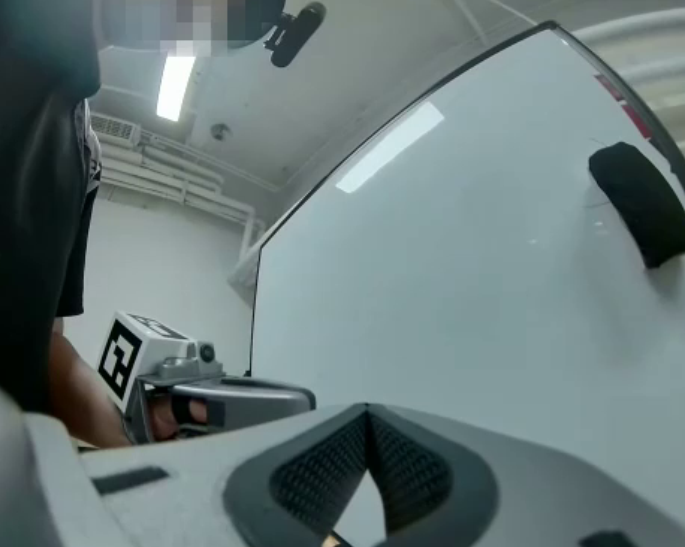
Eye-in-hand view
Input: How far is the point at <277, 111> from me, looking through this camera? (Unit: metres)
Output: 1.955 m, roughly.
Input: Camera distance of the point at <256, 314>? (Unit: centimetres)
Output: Its depth is about 98.7 cm.
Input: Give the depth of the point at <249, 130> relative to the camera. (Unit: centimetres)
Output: 213.5 cm or so.
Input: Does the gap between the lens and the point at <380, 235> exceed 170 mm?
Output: yes
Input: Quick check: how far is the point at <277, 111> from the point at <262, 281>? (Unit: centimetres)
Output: Approximately 187.4 cm.
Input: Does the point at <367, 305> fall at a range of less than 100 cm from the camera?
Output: yes
